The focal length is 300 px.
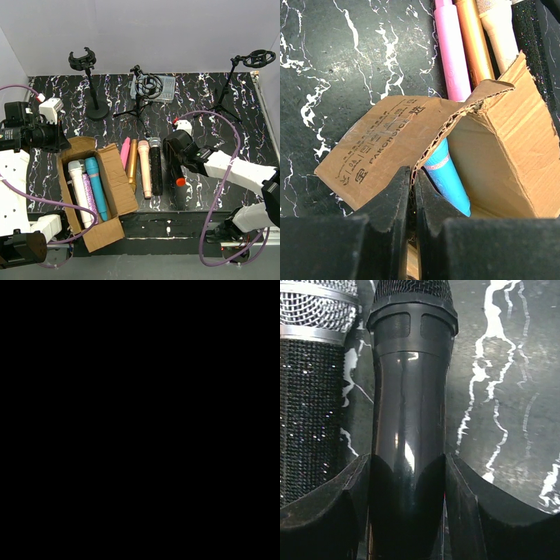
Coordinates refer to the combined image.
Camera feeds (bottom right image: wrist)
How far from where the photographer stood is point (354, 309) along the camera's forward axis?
0.168 metres

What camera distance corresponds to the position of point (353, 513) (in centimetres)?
9.3

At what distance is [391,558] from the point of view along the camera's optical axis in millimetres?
130

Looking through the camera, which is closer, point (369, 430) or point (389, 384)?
point (389, 384)

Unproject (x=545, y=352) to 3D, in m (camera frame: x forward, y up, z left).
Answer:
(0.190, 0.042, -0.079)

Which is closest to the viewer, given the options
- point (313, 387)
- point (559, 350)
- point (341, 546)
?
point (341, 546)

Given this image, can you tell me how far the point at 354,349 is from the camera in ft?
0.647

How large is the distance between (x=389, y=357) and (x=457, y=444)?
0.085 m

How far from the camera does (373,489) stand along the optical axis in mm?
136

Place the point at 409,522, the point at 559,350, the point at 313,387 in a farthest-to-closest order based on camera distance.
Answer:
the point at 559,350 > the point at 313,387 > the point at 409,522

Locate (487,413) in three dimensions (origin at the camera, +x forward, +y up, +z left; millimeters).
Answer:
(197, 4, -44)

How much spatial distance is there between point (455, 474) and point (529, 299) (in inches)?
5.22

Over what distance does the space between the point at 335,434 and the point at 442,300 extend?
0.097m

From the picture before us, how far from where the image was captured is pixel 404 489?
0.130 metres

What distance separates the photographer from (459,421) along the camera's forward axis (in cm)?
19.9

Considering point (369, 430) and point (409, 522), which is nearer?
point (409, 522)

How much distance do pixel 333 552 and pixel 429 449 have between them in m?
0.073

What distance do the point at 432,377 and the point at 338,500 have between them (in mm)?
74

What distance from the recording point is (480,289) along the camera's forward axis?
0.188 metres

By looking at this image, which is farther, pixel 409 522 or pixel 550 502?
pixel 550 502

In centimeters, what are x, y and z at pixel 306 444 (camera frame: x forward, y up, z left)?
(17.0, -1.4, 6.5)

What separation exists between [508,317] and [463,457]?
0.094 meters

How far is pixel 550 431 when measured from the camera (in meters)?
0.196
